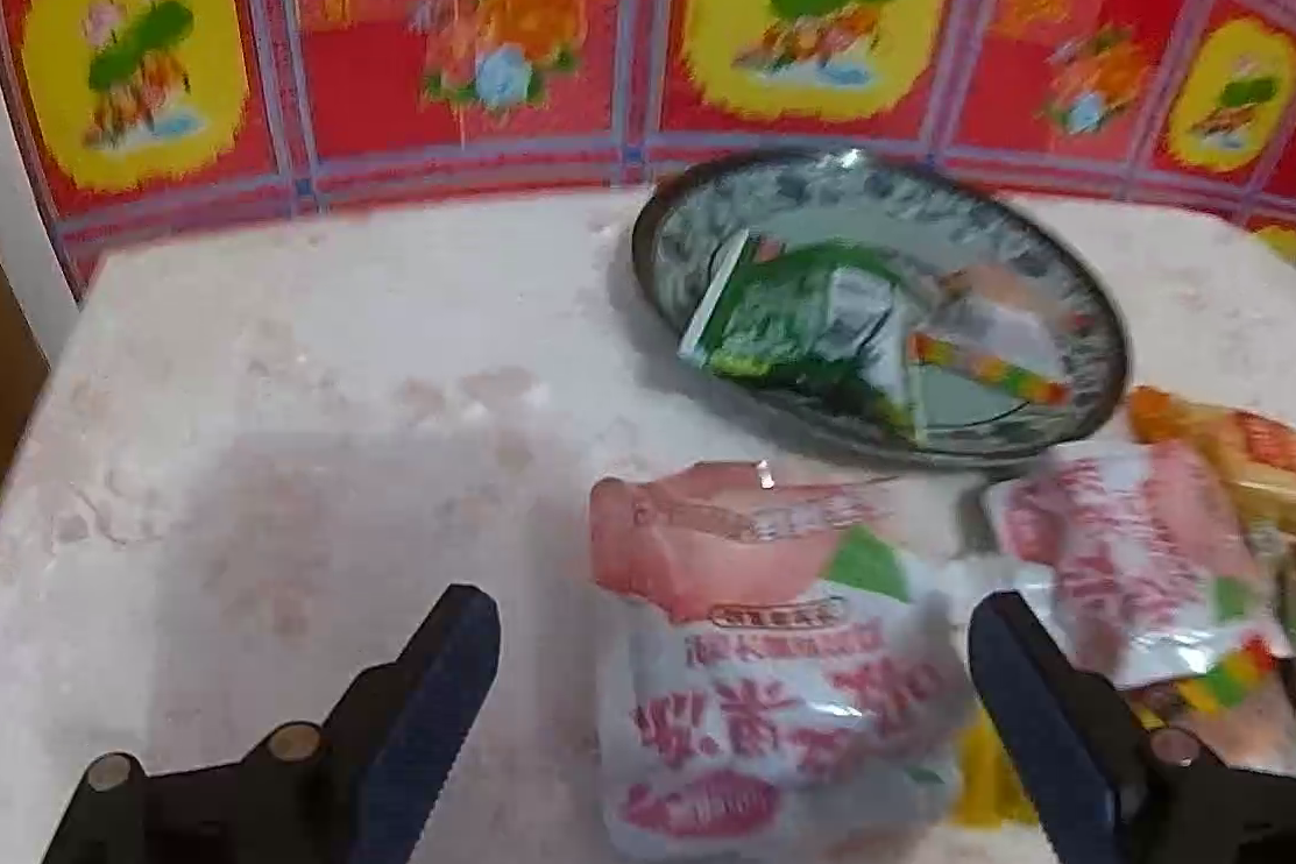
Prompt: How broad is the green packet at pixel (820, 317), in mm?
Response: Approx. 57 mm

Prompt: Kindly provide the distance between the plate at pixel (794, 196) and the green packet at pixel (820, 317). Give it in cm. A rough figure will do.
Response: Approx. 12 cm

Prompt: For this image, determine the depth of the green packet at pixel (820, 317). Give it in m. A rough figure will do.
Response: Approx. 0.18 m

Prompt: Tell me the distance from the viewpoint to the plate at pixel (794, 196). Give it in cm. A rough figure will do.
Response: Approx. 29 cm

